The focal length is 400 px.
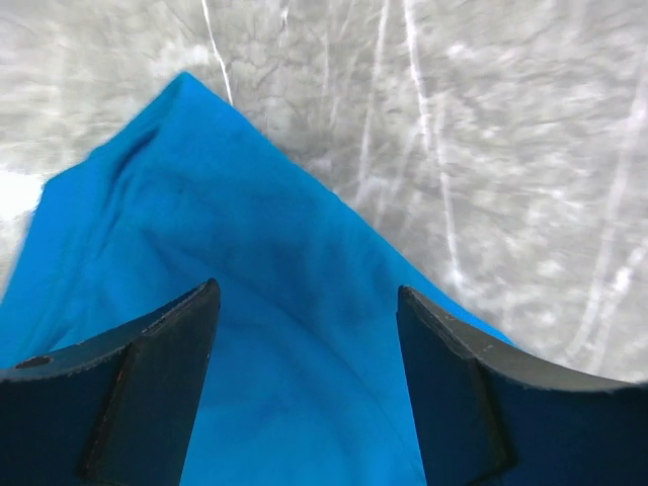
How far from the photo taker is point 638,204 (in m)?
0.28

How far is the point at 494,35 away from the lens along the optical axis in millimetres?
217

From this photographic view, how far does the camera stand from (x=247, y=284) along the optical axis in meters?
0.18

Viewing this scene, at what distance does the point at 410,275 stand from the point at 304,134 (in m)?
0.09

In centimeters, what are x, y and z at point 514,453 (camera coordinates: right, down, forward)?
(3.0, 3.3, 6.2)

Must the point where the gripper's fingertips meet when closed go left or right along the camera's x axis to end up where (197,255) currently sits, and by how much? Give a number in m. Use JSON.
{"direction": "left", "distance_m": 0.046}

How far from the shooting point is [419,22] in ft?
0.65

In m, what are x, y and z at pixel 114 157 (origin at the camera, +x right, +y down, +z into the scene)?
(-0.080, -0.034, 0.152)

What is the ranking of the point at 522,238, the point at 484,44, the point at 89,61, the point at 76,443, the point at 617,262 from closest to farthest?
1. the point at 76,443
2. the point at 89,61
3. the point at 484,44
4. the point at 522,238
5. the point at 617,262

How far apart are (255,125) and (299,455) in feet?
0.51

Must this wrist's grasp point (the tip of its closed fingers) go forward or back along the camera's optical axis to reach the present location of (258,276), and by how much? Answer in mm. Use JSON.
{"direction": "forward", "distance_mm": 27}

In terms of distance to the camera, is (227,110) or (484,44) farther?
(484,44)

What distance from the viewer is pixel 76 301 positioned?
0.15 m

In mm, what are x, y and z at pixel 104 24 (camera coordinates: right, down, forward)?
(-84, -85, 150)

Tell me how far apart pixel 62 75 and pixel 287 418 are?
0.17m

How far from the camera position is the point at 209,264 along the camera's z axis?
168 millimetres

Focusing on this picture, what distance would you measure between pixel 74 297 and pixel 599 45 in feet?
1.06

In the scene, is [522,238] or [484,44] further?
[522,238]

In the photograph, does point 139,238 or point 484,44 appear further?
point 484,44

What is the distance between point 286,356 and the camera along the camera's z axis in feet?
0.61

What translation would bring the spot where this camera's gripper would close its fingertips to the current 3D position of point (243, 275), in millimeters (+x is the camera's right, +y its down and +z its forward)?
(-29, -4, 25)

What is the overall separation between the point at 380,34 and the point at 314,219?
0.319 feet

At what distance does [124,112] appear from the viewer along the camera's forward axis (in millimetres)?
156

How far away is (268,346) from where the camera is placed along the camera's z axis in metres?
0.18

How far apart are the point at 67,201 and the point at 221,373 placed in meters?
0.09

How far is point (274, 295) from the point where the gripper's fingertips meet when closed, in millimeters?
35

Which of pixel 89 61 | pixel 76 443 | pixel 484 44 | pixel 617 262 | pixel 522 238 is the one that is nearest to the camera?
pixel 76 443
